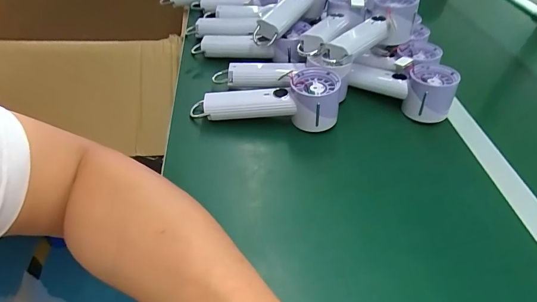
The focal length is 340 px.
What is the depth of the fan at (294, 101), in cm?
43.5
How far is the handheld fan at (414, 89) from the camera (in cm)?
47.4
